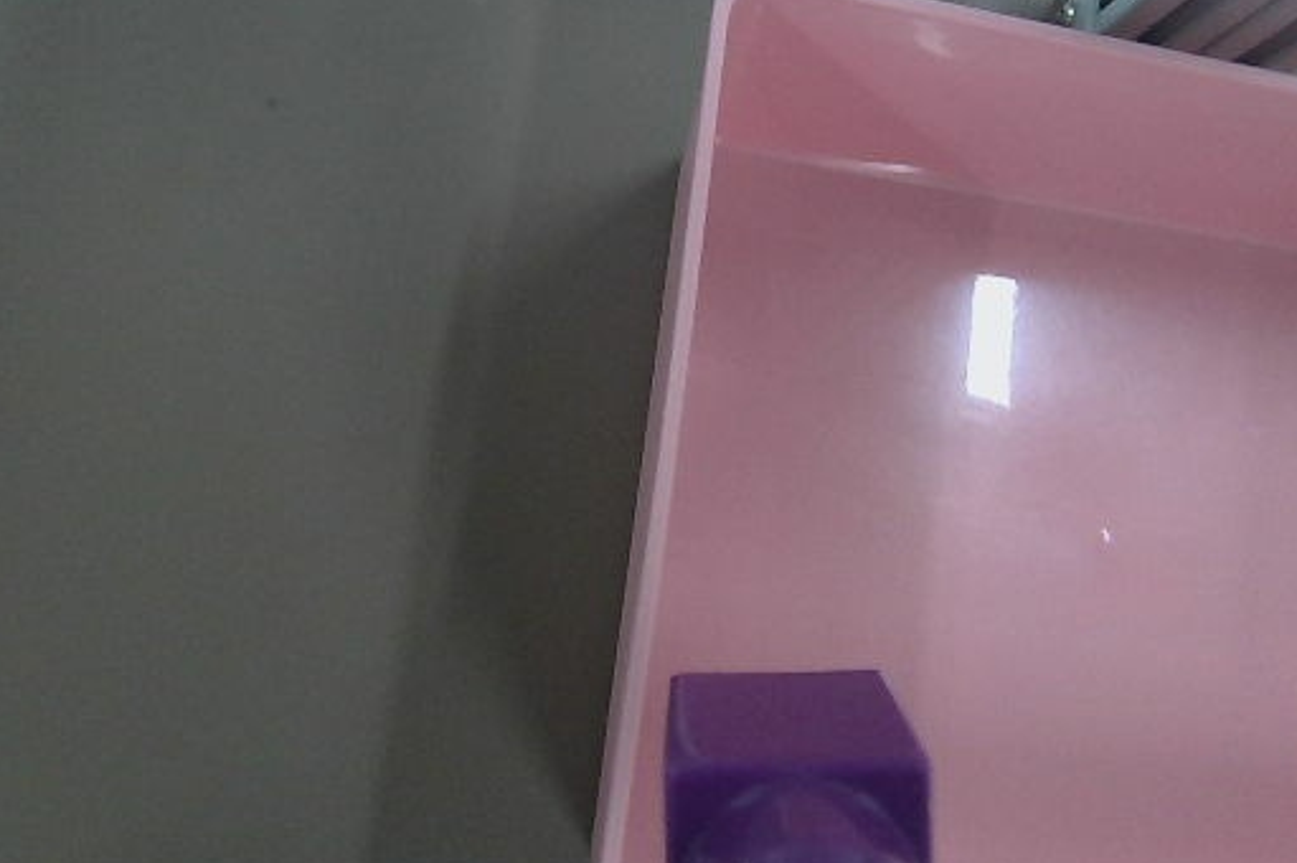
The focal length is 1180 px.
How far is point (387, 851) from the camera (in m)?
0.33
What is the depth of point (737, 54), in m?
0.32
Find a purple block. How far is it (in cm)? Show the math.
Pixel: (798, 772)
Edge pixels: (666, 794), (927, 794)
Size in pixels = 927 - 666 = 261 px
Actual size ~ 3.4 cm
Distance from the camera = focal length * actual size / size in pixels = 1180 * 3.4 / 261 = 15.4 cm
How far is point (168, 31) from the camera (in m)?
0.36
